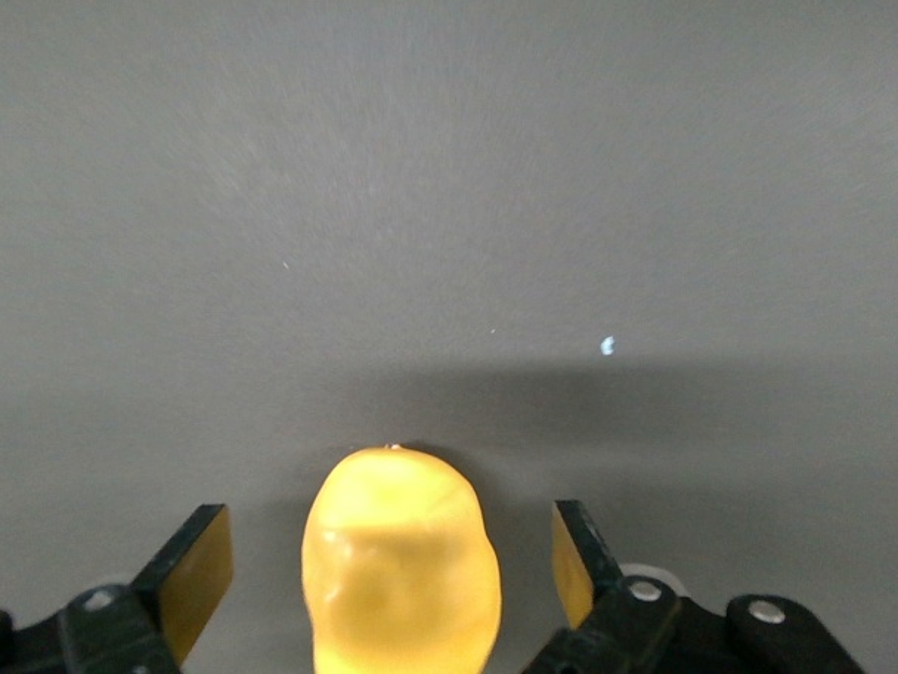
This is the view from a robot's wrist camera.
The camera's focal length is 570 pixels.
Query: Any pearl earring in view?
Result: nope
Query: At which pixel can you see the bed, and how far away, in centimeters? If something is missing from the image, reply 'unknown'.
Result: unknown
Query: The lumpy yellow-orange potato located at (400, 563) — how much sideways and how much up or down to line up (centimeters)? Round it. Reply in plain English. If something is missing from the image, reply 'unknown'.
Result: Just 0 cm right and 1 cm down.
